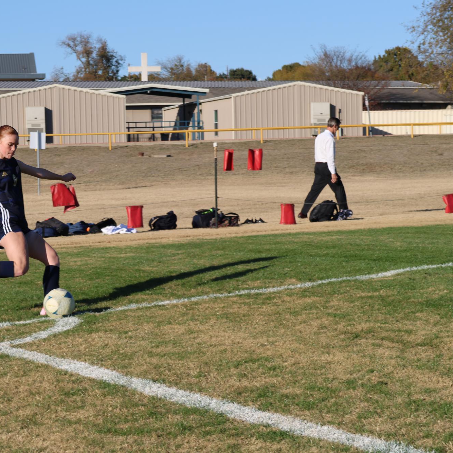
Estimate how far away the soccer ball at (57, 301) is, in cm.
674.6
